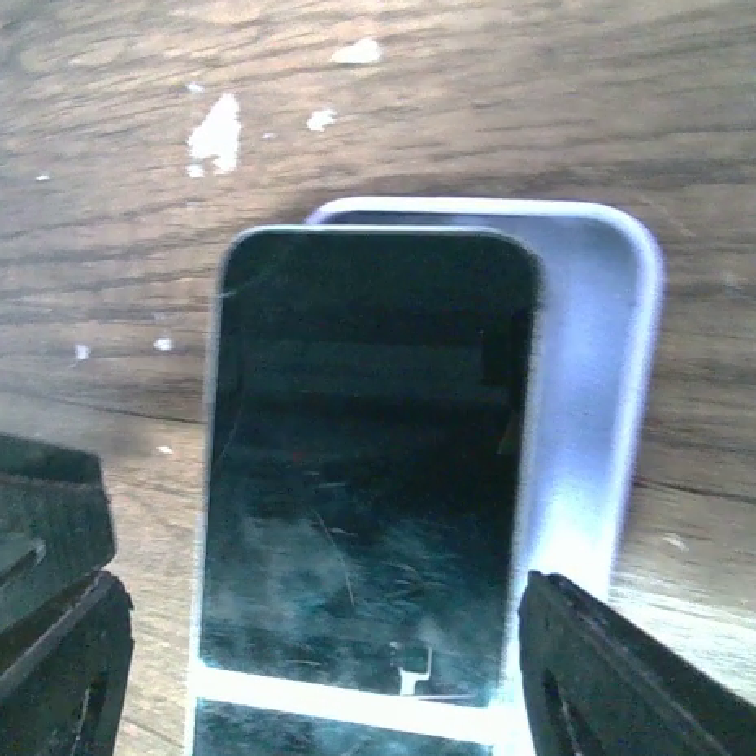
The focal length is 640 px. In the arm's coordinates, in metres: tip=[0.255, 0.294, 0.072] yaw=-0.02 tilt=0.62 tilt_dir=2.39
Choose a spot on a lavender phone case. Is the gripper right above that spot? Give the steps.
Lavender phone case: pixel (599, 384)
Going straight down, the gripper lands at: (421, 542)
Error right in the picture: about 0.032 m
Error up in the picture: about 0.034 m
Picture right, in the arm's axes = (cos(yaw), sin(yaw)) = (cos(-0.02), sin(-0.02)) = (1.000, -0.020)
Picture up, in the arm's axes = (-sin(yaw), cos(yaw)) = (0.020, 1.000)
Move = error right * picture right + error up * picture up = 0.032 * (1.000, -0.020) + 0.034 * (0.020, 1.000) = (0.033, 0.033) m
Target = tip + move = (0.255, 0.294) + (0.033, 0.033) = (0.288, 0.327) m
Distance to move = sqrt(0.033^2 + 0.033^2) = 0.047 m
Lined up (within 0.02 m)? 0.047 >= 0.02, so no
